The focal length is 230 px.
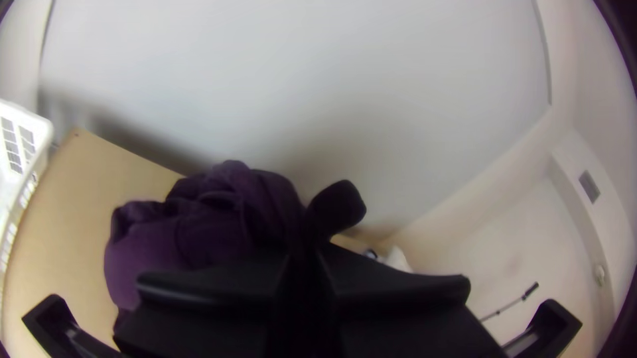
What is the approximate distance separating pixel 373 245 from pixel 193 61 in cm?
129.3

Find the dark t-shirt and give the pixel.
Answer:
[192, 229]

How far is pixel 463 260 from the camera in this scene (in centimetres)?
145.6

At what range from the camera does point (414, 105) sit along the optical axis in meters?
0.612

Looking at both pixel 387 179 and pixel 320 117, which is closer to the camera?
pixel 320 117

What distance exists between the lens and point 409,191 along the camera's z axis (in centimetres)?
93.9

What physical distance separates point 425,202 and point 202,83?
3.552 ft

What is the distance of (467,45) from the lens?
455 millimetres

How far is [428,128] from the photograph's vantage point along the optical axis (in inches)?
27.02

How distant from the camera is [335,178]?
0.815 m

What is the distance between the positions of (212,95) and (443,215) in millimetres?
1308

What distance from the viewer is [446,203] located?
107.4 centimetres

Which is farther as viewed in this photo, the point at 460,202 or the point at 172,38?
the point at 460,202

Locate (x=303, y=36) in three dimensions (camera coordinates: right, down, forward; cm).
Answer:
(0.3, -34.1, 45.1)

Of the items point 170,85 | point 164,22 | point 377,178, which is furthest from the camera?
point 377,178

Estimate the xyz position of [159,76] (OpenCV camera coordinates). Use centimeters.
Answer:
(-37.4, -28.1, 46.8)

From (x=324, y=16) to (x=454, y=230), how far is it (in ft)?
5.198

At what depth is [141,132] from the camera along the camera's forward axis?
569 mm
